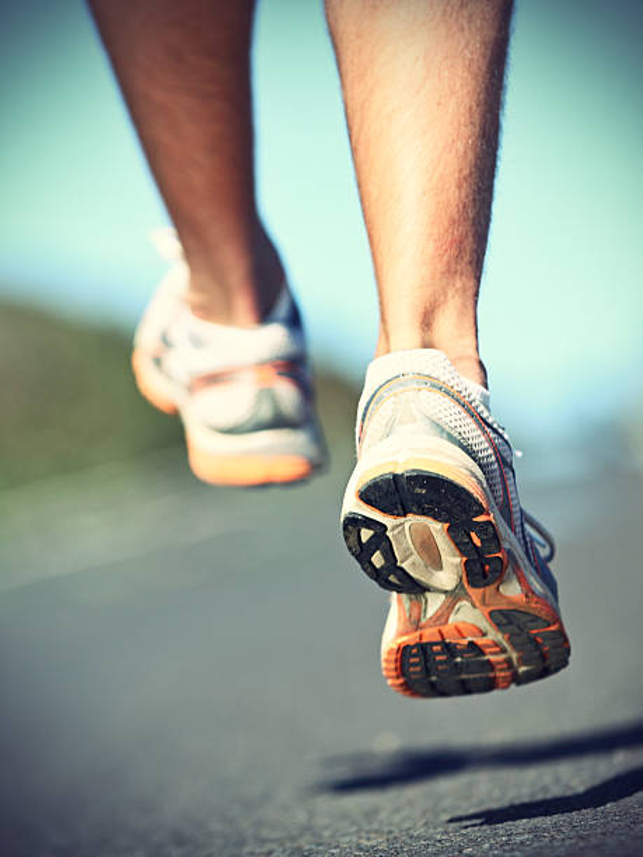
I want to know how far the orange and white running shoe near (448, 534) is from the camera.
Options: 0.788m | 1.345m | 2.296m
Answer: 0.788m
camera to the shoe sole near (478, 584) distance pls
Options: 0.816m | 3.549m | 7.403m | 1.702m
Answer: 0.816m
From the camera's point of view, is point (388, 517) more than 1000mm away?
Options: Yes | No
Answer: No
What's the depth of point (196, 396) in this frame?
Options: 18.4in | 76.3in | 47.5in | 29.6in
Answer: 47.5in
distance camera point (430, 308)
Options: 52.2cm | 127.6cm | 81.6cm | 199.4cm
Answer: 81.6cm
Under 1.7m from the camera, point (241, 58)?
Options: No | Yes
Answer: Yes
